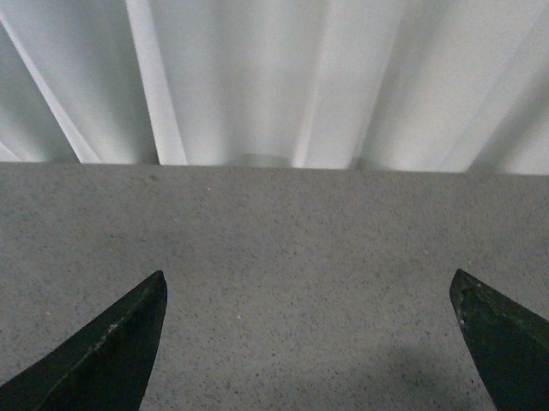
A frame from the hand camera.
The spot at (x=94, y=203) has a depth from the camera of 487 millimetres.
The spot at (x=28, y=338) is at a depth of 361 millimetres.
The distance between the lens and the spot at (x=88, y=91) is 416 millimetres.
